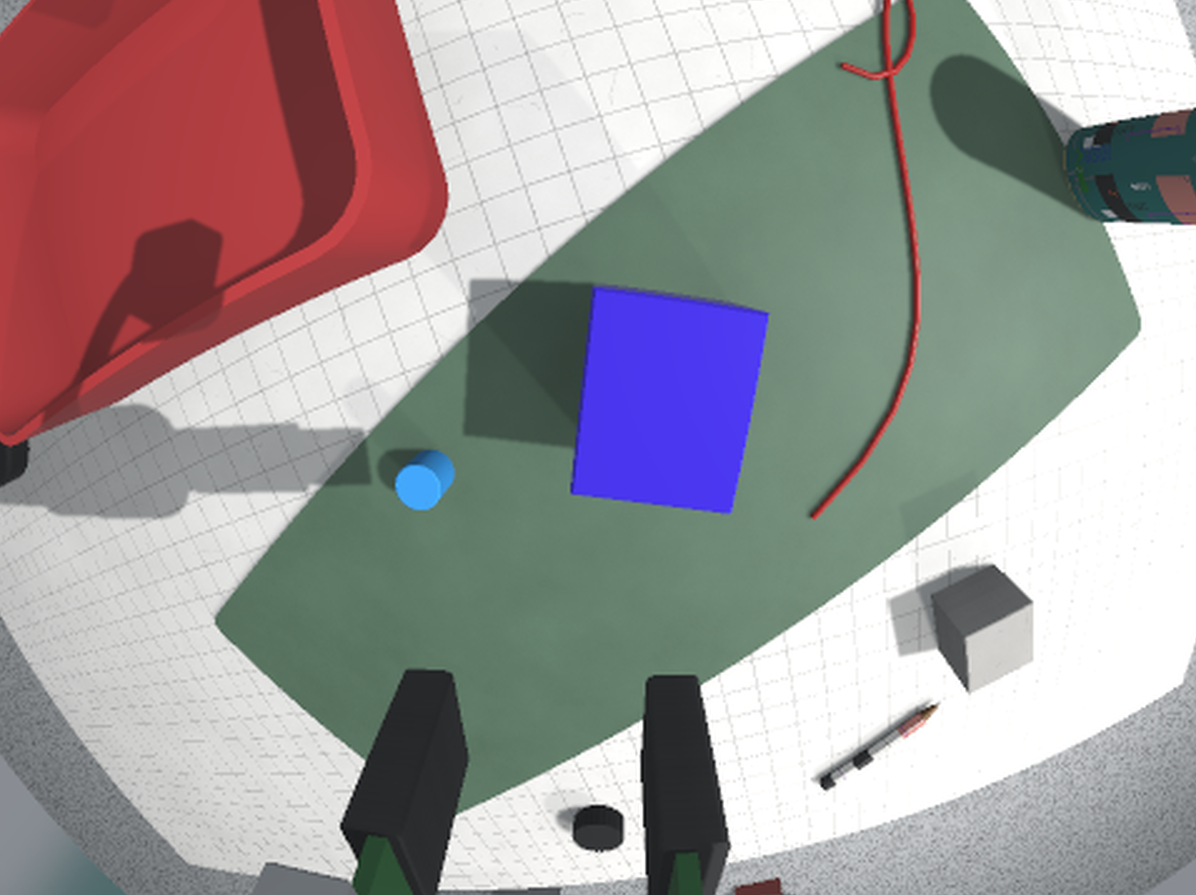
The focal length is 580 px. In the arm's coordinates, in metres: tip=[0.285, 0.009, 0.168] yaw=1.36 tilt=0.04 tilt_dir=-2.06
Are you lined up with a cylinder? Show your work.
Cylinder: pixel (424, 478)
Going straight down, the gripper lands at: (595, 456)
Error right in the image ≈ -0.076 m
Error up in the image ≈ -0.003 m
Image right, in the arm's axes = (cos(yaw), sin(yaw)) = (cos(1.36), sin(1.36)) = (0.209, 0.978)
Image up, in the arm's axes = (-sin(yaw), cos(yaw)) = (-0.978, 0.209)
Move = error right × image right + error up × image up = -0.076 × (0.209, 0.978) + (-0.003) × (-0.978, 0.209) = (-0.013, -0.075) m
New position = tip + move = (0.285, 0.009) + (-0.013, -0.075) = (0.272, -0.066) m
Length of the move = √((-0.013)² + (-0.075)²) = 0.076 m
Lined up (within 0.02 m)? 0.076 ≥ 0.02, so no
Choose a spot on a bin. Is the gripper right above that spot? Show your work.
Bin: pixel (183, 136)
Going straight down, the gripper lands at: (595, 456)
Error right in the image ≈ -0.220 m
Error up in the image ≈ 0.185 m
Image right, in the arm's axes = (cos(yaw), sin(yaw)) = (cos(1.36), sin(1.36)) = (0.209, 0.978)
Image up, in the arm's axes = (-sin(yaw), cos(yaw)) = (-0.978, 0.209)
Move = error right × image right + error up × image up = -0.220 × (0.209, 0.978) + 0.185 × (-0.978, 0.209) = (-0.227, -0.176) m
New position = tip + move = (0.285, 0.009) + (-0.227, -0.176) = (0.058, -0.167) m
Length of the move = √((-0.227)² + (-0.176)²) = 0.287 m
Lined up (within 0.02 m)? 0.287 ≥ 0.02, so no
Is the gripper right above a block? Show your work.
Block: pixel (666, 398)
Going straight down, the gripper lands at: (595, 456)
Error right in the image ≈ 0.026 m
Error up in the image ≈ 0.044 m
Image right, in the arm's axes = (cos(yaw), sin(yaw)) = (cos(1.36), sin(1.36)) = (0.209, 0.978)
Image up, in the arm's axes = (-sin(yaw), cos(yaw)) = (-0.978, 0.209)
Move = error right × image right + error up × image up = 0.026 × (0.209, 0.978) + 0.044 × (-0.978, 0.209) = (-0.038, 0.035) m
New position = tip + move = (0.285, 0.009) + (-0.038, 0.035) = (0.247, 0.044) m
Length of the move = √((-0.038)² + 0.035²) = 0.052 m
Lined up (within 0.02 m)? 0.052 ≥ 0.02, so no
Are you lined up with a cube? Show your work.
Cube: pixel (984, 628)
Going straight down, the gripper lands at: (595, 456)
Error right in the image ≈ 0.204 m
Error up in the image ≈ -0.074 m
Image right, in the arm's axes = (cos(yaw), sin(yaw)) = (cos(1.36), sin(1.36)) = (0.209, 0.978)
Image up, in the arm's axes = (-sin(yaw), cos(yaw)) = (-0.978, 0.209)
Move = error right × image right + error up × image up = 0.204 × (0.209, 0.978) + (-0.074) × (-0.978, 0.209) = (0.115, 0.184) m
New position = tip + move = (0.285, 0.009) + (0.115, 0.184) = (0.400, 0.193) m
Length of the move = √(0.115² + 0.184²) = 0.217 m
Lined up (within 0.02 m)? 0.217 ≥ 0.02, so no
